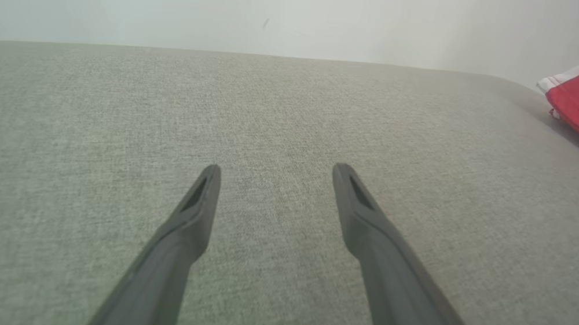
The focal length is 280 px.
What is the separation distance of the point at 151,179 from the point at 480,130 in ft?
0.886

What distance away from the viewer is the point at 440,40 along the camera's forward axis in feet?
2.038

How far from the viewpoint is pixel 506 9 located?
24.78 inches

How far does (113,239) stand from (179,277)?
51 millimetres

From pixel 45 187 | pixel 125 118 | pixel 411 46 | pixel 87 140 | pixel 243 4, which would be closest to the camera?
pixel 45 187

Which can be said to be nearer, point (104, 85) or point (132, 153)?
point (132, 153)

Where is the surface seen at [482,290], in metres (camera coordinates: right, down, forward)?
(0.089, 0.059, 0.129)

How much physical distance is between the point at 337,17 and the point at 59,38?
45.0 centimetres

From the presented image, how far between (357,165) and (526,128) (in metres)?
0.238

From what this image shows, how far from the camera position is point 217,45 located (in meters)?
0.462

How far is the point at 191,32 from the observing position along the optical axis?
43.5 centimetres

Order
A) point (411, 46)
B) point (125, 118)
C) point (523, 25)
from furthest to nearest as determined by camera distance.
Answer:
point (523, 25) > point (411, 46) > point (125, 118)

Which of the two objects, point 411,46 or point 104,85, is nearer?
point 104,85

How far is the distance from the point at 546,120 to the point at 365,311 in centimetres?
36.8

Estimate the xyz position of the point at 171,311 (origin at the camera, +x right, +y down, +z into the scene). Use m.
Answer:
(-0.029, 0.036, 0.065)

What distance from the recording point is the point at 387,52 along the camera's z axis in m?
0.593

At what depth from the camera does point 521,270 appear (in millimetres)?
142

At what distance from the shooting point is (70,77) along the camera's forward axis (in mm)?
184

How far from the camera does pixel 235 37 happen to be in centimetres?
46.7

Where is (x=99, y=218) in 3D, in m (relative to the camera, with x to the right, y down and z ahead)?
(-0.077, 0.023, 0.106)

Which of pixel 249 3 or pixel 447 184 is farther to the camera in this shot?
pixel 249 3

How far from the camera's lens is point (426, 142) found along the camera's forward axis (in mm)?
214

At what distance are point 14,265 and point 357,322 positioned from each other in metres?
0.124
